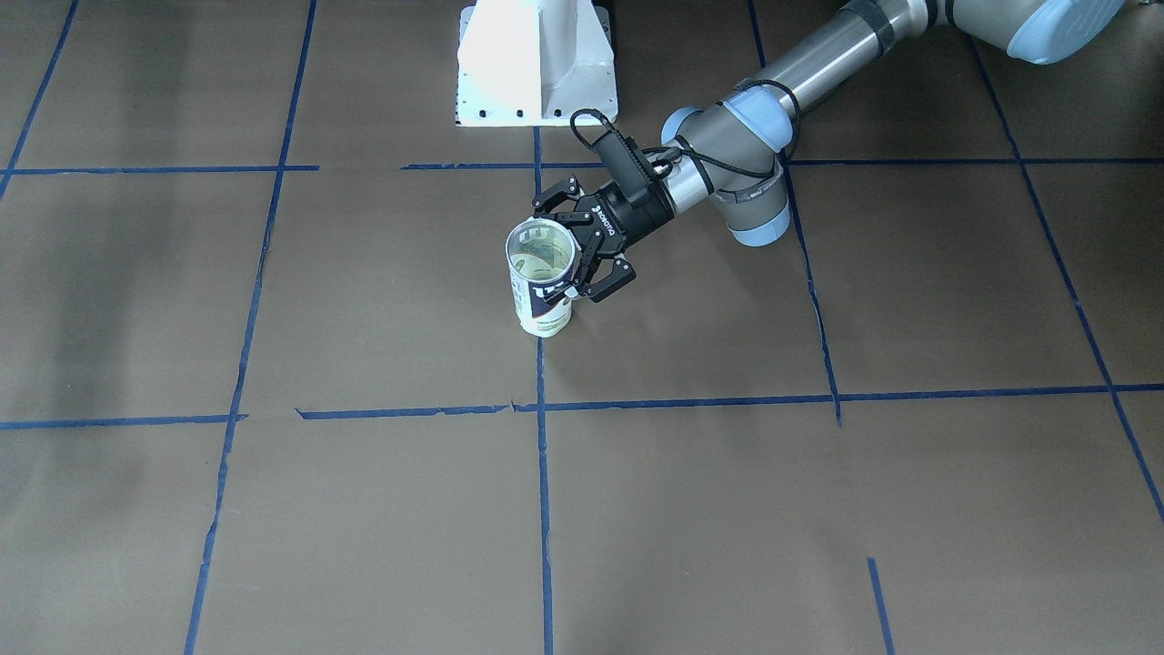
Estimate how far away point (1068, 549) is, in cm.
78.5
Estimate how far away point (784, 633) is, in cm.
73.4
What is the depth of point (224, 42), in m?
1.071
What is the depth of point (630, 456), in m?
0.811
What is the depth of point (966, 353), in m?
0.891
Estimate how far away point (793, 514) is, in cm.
79.0
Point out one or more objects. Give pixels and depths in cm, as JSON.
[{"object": "clear tennis ball can", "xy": [538, 248], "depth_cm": 75.2}]
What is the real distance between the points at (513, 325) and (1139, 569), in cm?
85.1
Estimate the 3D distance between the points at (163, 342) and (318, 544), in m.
0.358
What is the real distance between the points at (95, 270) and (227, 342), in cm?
23.3
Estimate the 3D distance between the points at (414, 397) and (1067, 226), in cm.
104.2
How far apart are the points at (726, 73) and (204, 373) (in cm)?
94.2
